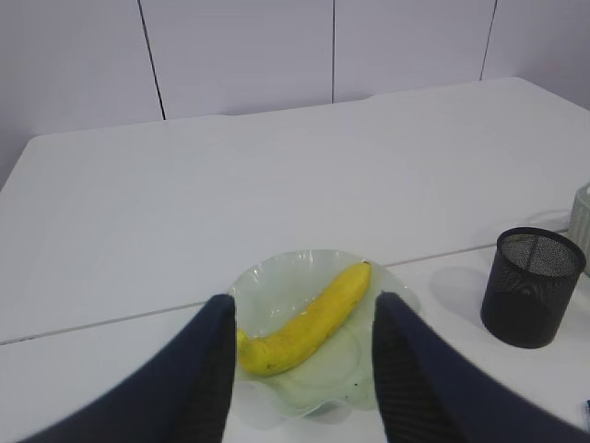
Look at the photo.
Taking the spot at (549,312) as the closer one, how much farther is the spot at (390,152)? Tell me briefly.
Just about 418 millimeters.
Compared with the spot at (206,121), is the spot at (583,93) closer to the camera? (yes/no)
no
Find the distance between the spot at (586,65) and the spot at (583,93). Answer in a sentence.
I'd say 85 millimeters.
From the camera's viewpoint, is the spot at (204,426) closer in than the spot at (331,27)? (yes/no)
yes
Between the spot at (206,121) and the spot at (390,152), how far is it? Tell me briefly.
Best guess: 429 millimeters.
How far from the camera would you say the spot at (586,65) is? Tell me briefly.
Roughly 1235 millimeters from the viewpoint.
